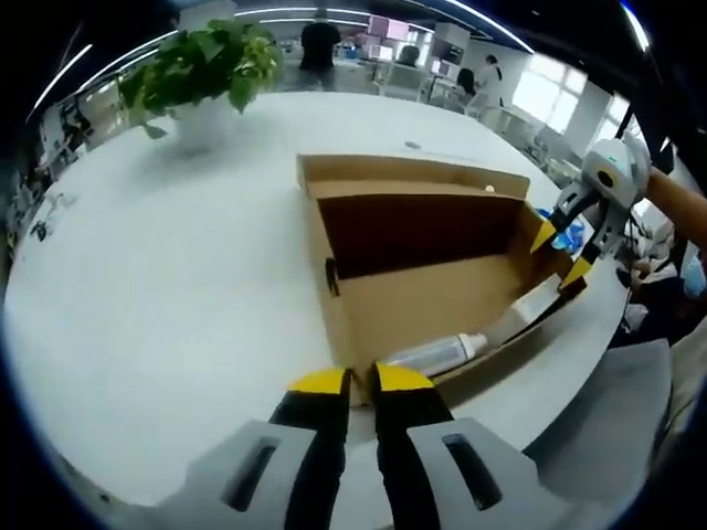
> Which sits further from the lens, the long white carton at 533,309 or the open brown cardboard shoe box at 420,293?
open brown cardboard shoe box
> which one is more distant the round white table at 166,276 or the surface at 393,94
surface at 393,94
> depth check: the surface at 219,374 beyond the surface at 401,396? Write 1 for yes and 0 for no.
1
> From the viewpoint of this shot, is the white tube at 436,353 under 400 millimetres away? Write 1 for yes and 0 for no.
1
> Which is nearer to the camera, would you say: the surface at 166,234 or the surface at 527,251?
surface at 166,234
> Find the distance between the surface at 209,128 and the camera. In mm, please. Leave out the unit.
341
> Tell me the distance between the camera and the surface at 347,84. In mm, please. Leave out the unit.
2271
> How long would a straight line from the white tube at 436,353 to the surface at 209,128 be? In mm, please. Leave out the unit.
537
